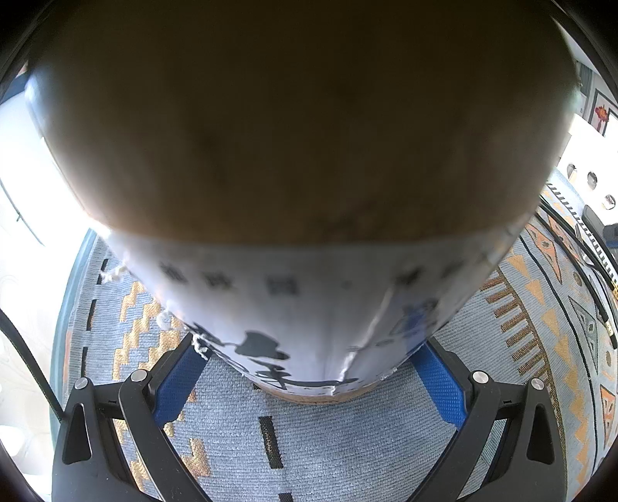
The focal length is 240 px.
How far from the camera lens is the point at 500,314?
27.1 cm

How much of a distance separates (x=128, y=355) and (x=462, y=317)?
488 millimetres

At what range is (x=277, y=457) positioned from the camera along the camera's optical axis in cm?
19.5

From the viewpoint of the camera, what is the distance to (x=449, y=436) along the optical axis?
18.7 cm

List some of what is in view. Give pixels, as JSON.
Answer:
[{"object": "bamboo utensil holder", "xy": [301, 162]}]

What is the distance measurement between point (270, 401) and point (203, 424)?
9.2 centimetres

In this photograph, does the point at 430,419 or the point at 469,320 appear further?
the point at 469,320

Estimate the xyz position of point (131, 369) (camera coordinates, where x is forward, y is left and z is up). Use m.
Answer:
(0.245, 0.248, -0.158)

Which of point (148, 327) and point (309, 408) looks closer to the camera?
point (309, 408)

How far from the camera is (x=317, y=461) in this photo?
0.625 feet

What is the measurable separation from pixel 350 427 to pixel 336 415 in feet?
0.07

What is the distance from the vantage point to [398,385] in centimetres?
24.0

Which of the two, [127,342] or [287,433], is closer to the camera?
[287,433]

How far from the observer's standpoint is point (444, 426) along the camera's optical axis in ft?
0.65

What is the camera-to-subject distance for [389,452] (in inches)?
7.45

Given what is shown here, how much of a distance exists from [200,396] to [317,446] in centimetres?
15.3

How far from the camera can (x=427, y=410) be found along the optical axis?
215 mm

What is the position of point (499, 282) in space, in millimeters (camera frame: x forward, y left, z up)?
(304, -327, -40)
